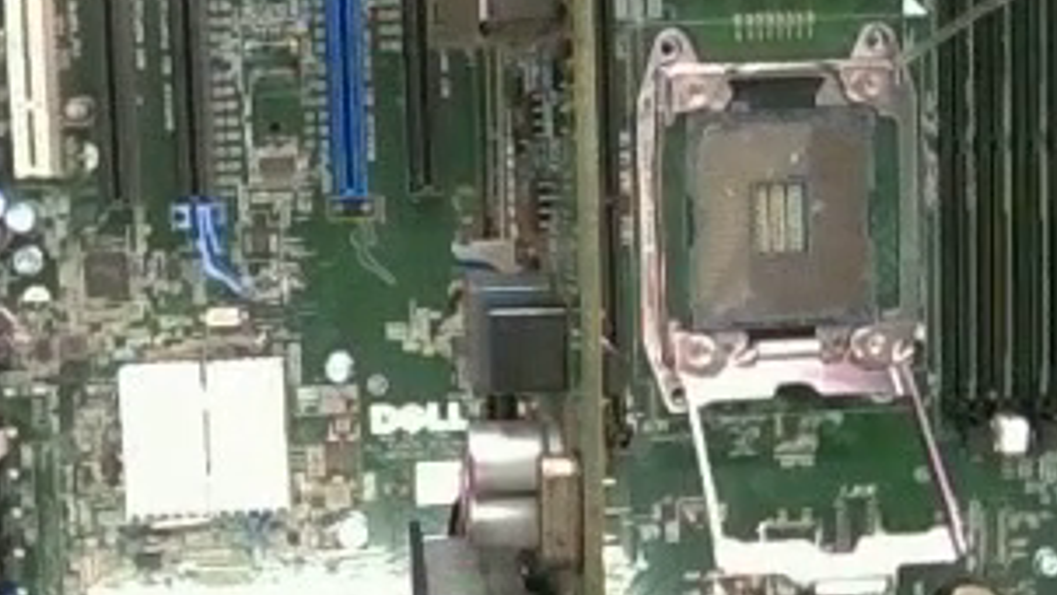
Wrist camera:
Hey, how wide's the square CPU socket at (x=778, y=176)? Reply in plain English.
Answer: The square CPU socket at (x=778, y=176) is roughly 50 mm across.
What is the distance between the camera and the motherboard at (x=257, y=201)? Reply in plain English.
Answer: From the viewpoint of this photo, the motherboard at (x=257, y=201) is 371 mm away.
